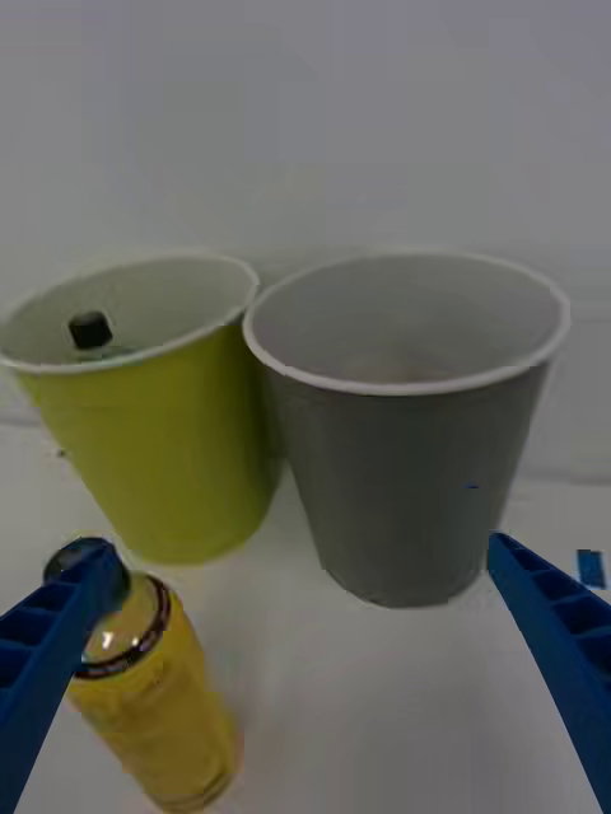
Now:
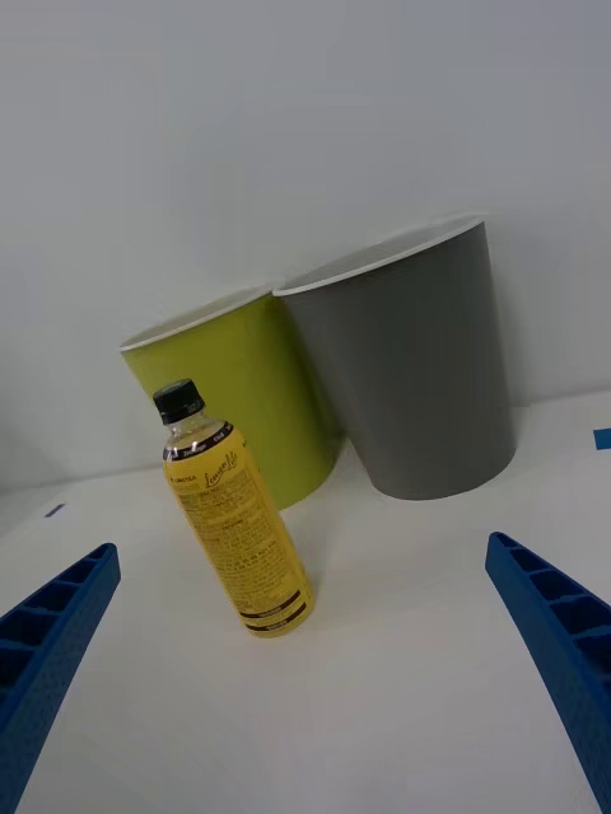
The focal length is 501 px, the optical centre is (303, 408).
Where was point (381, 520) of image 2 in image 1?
[326, 625]
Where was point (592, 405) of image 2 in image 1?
[574, 501]
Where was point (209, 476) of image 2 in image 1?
[127, 701]
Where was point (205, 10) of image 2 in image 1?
out of view
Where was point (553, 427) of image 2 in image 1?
[531, 526]
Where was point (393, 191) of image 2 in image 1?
[434, 196]
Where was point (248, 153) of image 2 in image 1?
[236, 67]
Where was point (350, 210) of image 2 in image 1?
[366, 201]
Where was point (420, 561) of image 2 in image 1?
[374, 718]
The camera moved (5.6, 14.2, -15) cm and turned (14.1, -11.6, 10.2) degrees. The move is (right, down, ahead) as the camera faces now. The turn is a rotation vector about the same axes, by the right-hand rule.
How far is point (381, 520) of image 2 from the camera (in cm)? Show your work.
Match in image 1: (326, 625)
Lens distortion: small
Corrected for the turn = (326, 625) rotated by (-14.1, 11.6, -10.2) degrees = (501, 787)
Shift in y = 787 - 520 = 267 px
Pixels from centre = 787 - 408 = 379 px
Depth = (focal length * move down - pixels from centre * move ahead) / shift = (501 * 14.2 - 379 * (-15)) / 267 = (7114.2 - (-5685)) / 267 = 12799.2 / 267 = 47.9 cm
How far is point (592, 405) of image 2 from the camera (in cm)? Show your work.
Match in image 1: (574, 501)
Lens distortion: small
Corrected for the turn = (574, 501) rotated by (-14.1, 11.6, -10.2) degrees = (781, 590)
Shift in x = 781 - 592 = 189 px
Pixels from centre = 781 - 303 = 478 px
Depth = (focal length * move right - pixels from centre * move ahead) / shift = (501 * 5.6 - 478 * (-15)) / 189 = (2805.6 - (-7170)) / 189 = 9975.6 / 189 = 52.8 cm
